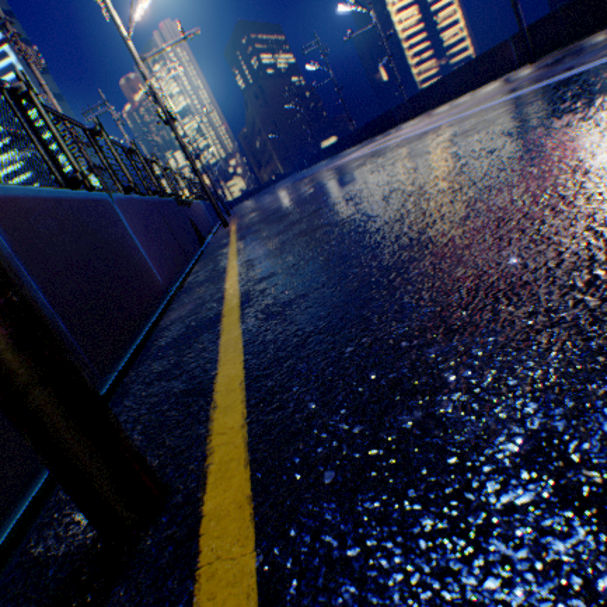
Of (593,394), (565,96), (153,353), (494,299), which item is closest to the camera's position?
(593,394)

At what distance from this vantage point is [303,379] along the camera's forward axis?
1.53 meters

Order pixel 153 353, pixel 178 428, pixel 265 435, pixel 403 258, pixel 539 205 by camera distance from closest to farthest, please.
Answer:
1. pixel 265 435
2. pixel 178 428
3. pixel 539 205
4. pixel 403 258
5. pixel 153 353

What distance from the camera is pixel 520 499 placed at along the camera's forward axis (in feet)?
2.40

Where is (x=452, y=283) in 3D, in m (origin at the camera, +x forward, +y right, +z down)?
(1.70, 0.55, -0.07)

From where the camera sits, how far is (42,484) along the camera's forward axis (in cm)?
157

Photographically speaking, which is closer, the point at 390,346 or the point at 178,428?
the point at 390,346

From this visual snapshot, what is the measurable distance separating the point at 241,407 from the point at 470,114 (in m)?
9.64

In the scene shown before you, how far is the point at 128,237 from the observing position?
4921 millimetres

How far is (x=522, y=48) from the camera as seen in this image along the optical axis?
18.7 metres

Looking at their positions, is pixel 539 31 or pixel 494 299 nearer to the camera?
pixel 494 299

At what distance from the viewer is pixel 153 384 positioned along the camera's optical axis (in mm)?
2314

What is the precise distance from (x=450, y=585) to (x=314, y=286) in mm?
2031

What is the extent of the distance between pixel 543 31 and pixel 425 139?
12555mm

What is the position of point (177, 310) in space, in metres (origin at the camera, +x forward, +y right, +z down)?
(4.20, -1.20, 0.07)

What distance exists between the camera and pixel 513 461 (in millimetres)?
808

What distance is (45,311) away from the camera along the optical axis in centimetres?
245

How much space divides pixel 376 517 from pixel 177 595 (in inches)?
17.1

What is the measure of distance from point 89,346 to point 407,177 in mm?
3817

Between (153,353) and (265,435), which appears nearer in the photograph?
(265,435)

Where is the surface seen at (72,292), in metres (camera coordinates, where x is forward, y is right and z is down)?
(2.90, -1.52, -0.07)

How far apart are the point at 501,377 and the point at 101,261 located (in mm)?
3477

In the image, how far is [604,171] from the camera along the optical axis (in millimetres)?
2069
